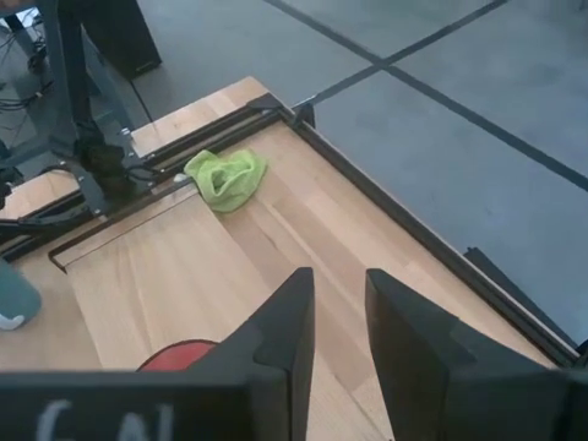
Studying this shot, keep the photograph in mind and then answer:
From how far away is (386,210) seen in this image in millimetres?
697

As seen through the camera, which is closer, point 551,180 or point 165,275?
point 165,275

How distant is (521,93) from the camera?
2.147m

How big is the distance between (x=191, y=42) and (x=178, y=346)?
3095mm

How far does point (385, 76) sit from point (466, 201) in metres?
1.069

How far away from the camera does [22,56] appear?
290.9 centimetres

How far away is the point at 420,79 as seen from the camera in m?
2.360

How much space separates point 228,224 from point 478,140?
1.677 meters

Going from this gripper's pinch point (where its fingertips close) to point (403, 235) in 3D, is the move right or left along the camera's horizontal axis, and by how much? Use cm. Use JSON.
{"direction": "right", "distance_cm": 16.9}

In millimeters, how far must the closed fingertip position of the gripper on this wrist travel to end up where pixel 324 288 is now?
527

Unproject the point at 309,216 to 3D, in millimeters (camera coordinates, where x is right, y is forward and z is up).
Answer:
(28, 717, 8)

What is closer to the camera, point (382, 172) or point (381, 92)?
point (382, 172)

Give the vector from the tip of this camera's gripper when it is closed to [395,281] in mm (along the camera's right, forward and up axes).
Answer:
(8, -14, 4)

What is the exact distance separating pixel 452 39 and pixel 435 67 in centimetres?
35.7

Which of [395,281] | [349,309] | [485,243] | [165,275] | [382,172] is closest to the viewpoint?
[395,281]

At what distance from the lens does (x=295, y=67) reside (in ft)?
8.574

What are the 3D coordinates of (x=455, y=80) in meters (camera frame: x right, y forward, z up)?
(0.951, 2.304, 0.827)

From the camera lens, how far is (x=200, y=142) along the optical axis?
86.2cm

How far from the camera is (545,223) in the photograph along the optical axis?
1.620 meters

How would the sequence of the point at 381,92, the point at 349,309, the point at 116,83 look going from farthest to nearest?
1. the point at 116,83
2. the point at 381,92
3. the point at 349,309

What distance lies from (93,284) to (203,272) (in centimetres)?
14.0

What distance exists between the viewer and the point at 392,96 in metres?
2.293

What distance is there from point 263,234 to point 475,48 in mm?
2427

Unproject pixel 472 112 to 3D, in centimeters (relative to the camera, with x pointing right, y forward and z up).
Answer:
(96.5, 211.0, 58.6)

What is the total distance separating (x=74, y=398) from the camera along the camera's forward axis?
0.036m

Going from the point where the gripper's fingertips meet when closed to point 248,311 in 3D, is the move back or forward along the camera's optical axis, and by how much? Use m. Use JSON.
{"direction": "forward", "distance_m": 0.352}

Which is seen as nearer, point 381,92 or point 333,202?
point 333,202
